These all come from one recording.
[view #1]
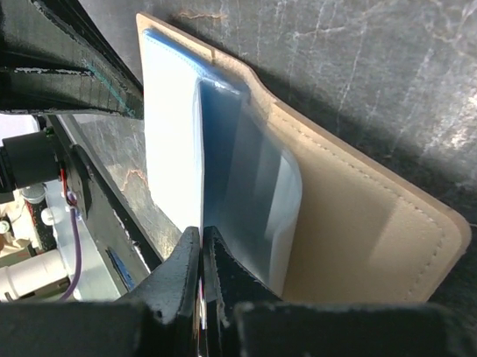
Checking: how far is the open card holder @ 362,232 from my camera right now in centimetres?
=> The picture puts the open card holder @ 362,232 at a depth of 10.1 cm.
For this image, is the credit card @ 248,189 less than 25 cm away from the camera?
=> Yes
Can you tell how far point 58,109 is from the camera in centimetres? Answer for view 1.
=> The distance between the camera and point 58,109 comes out to 18.7 cm.
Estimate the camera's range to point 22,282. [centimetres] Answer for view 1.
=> Point 22,282 appears at a camera distance of 86.3 cm.
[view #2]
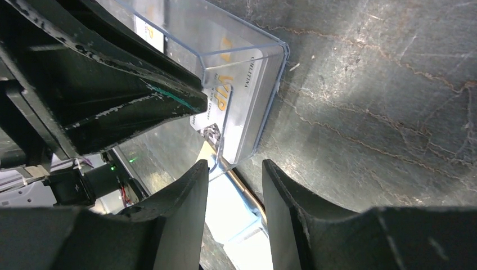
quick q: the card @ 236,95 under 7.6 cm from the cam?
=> No
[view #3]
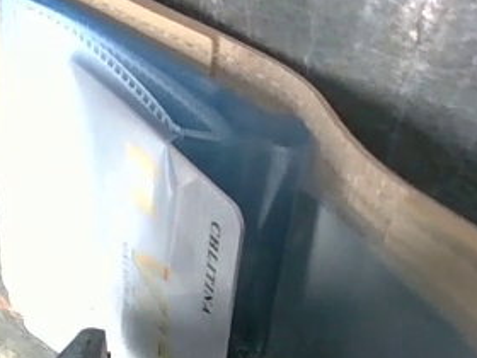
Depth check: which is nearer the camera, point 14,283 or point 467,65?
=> Between point 14,283 and point 467,65, the one more in the foreground is point 467,65.
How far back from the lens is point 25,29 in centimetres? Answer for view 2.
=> As far as I can tell, point 25,29 is 9.1 cm from the camera.
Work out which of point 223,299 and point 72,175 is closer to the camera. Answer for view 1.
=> Comparing how far point 223,299 and point 72,175 are from the camera, the nearer is point 223,299.
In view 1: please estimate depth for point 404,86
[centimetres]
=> The depth at point 404,86 is 8.8 cm.
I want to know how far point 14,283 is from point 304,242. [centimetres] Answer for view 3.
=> The 3D distance between point 14,283 and point 304,242 comes to 8.6 cm.
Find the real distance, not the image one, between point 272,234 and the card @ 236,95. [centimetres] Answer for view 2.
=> Taking depth into account, point 272,234 and the card @ 236,95 are 8.3 cm apart.
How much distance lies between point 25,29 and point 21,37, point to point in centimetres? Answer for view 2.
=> Measured in 3D, the distance from point 25,29 to point 21,37 is 0.3 cm.
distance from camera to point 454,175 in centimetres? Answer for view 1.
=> Point 454,175 has a depth from the camera of 8.4 cm.
